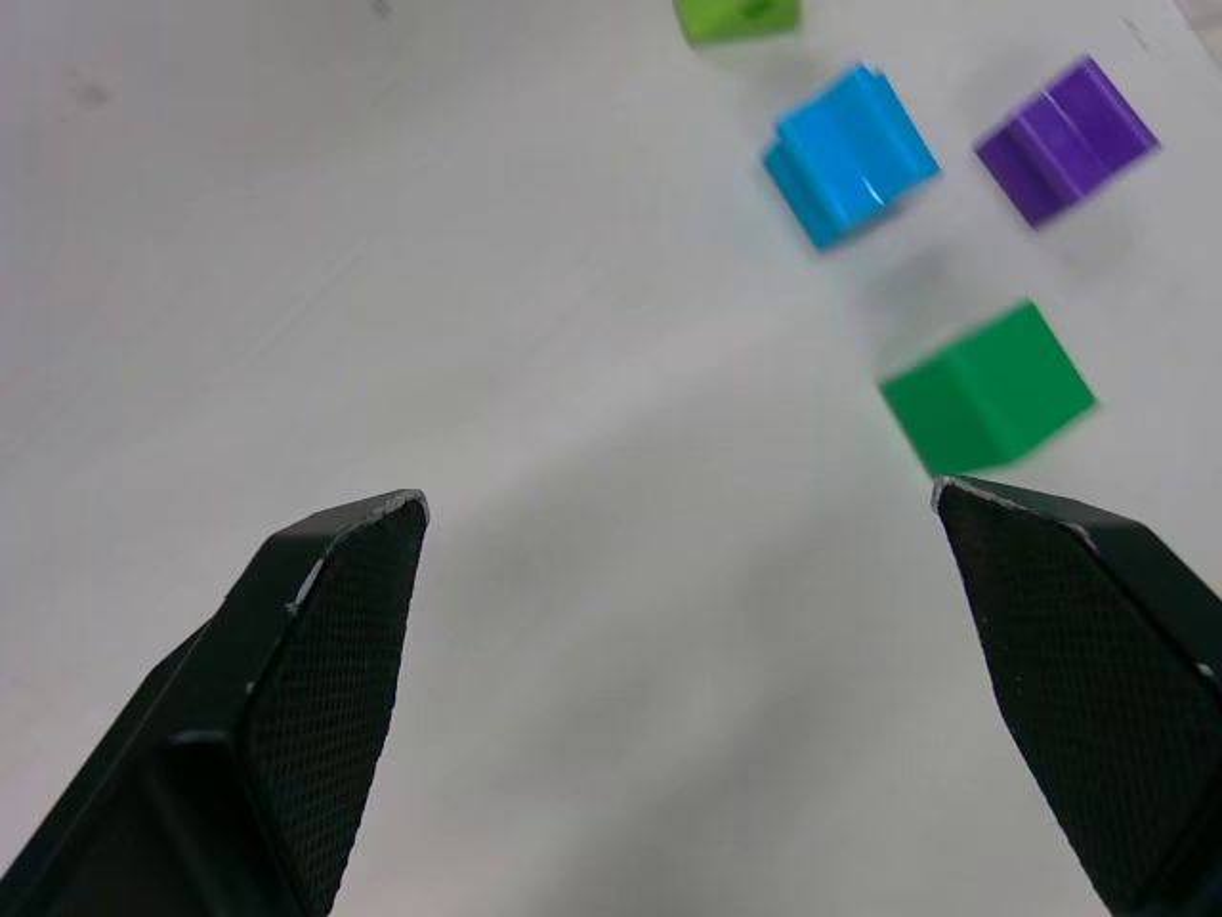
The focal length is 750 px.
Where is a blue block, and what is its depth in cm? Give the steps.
Pixel: (850, 153)
Edges: (811, 102), (883, 210)
Size in the image = √((883 − 811)² + (210 − 102)²) = 130 px
Actual size ≈ 3.0 cm
Depth = focal length × actual size / size in the image = 750 × 3.0 / 130 = 17.3 cm
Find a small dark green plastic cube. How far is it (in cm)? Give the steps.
Pixel: (1003, 390)
Edges: (957, 342), (1023, 456)
Size in the image = √((1023 − 957)² + (456 − 342)²) = 132 px
Actual size ≈ 2.8 cm
Depth = focal length × actual size / size in the image = 750 × 2.8 / 132 = 15.9 cm
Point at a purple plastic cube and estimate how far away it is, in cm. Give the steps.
Pixel: (1075, 134)
Edges: (1032, 100), (1098, 188)
Size in the image = √((1098 − 1032)² + (188 − 100)²) = 110 px
Actual size ≈ 2.8 cm
Depth = focal length × actual size / size in the image = 750 × 2.8 / 110 = 19.1 cm
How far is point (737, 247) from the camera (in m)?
0.181
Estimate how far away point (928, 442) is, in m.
0.176
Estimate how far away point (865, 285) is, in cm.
18.8
